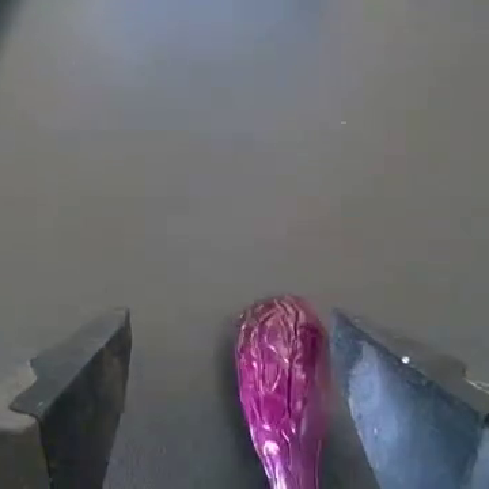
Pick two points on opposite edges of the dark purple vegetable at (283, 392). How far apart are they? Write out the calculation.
Actual size ~ 2.3 cm
Endpoints: (238, 392), (329, 392)
Size in the image = 329 - 238 = 91 px
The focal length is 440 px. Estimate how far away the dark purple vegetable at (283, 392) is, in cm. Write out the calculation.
Depth = focal length * actual size / size in the image = 440 * 2.3 / 91 = 11.1 cm
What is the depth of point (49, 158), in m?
0.151
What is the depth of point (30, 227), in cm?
14.1
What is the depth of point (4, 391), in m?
0.065
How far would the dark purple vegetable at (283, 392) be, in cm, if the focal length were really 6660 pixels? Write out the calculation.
Depth = focal length * actual size / size in the image = 6660 * 2.3 / 91 = 168.3 cm
